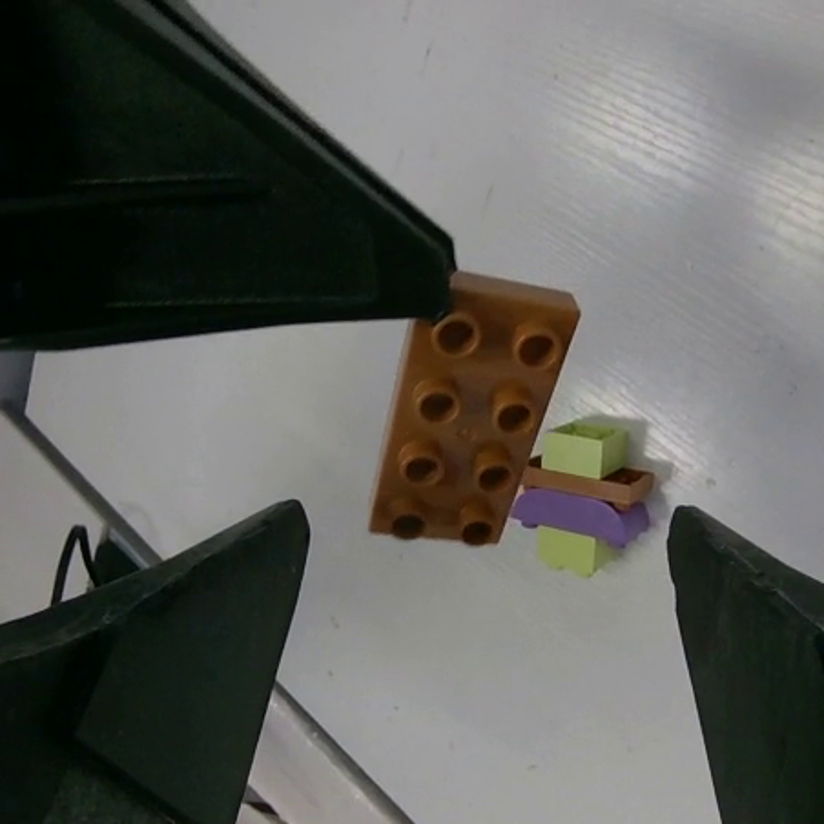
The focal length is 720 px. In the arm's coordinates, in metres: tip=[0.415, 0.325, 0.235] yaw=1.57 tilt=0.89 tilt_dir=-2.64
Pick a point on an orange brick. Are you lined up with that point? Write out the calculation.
Orange brick: pixel (474, 412)
Going straight down, the gripper lands at: (484, 519)
Offset right in the image ≈ 0.003 m
Offset up in the image ≈ 0.023 m
Image right, in the arm's axes = (cos(yaw), sin(yaw)) = (cos(1.57), sin(1.57)) = (0.001, 1.000)
Image up, in the arm's axes = (-sin(yaw), cos(yaw)) = (-1.000, 0.001)
Move = offset right × image right + offset up × image up = 0.003 × (0.001, 1.000) + 0.023 × (-1.000, 0.001) = (-0.023, 0.003) m
Target = tip + move = (0.415, 0.325) + (-0.023, 0.003) = (0.392, 0.328) m
Distance to move = √((-0.023)² + 0.003²) = 0.023 m
Lined up (within 0.02 m)? 0.023 ≥ 0.02, so no
